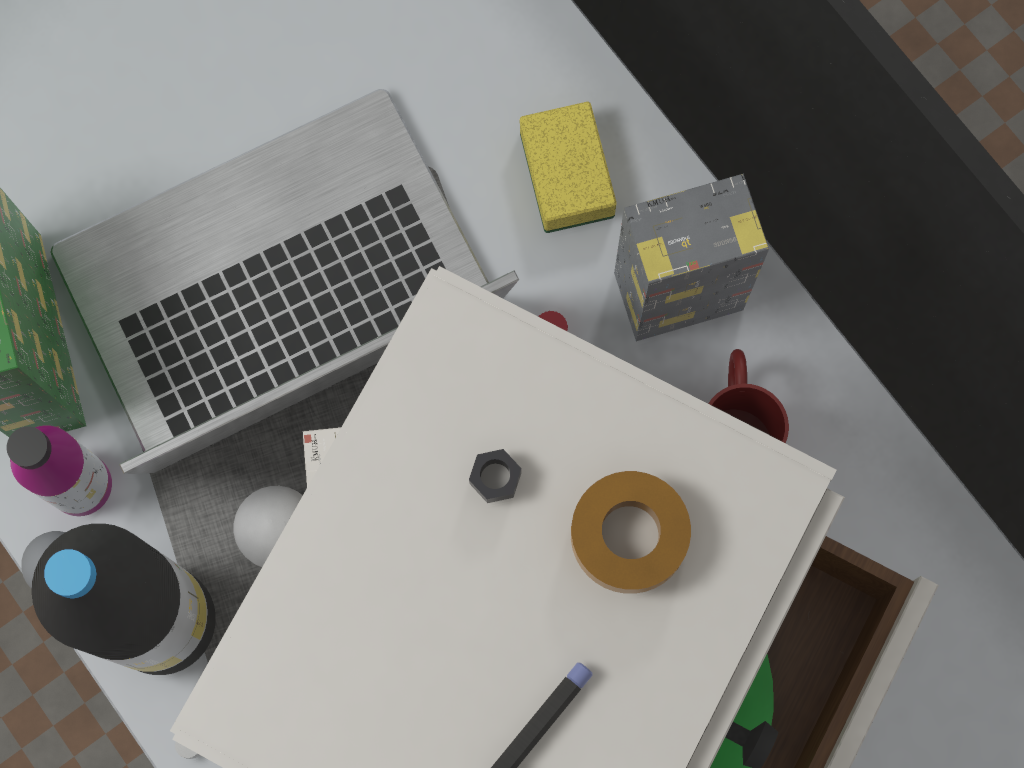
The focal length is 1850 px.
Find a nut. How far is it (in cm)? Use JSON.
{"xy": [487, 461], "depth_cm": 101.9}
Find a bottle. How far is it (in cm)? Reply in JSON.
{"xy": [122, 600], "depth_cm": 124.0}
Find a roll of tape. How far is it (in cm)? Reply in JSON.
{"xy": [643, 498], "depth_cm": 100.7}
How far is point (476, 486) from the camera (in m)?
1.015
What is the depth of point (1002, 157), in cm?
255.3
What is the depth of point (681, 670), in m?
1.005
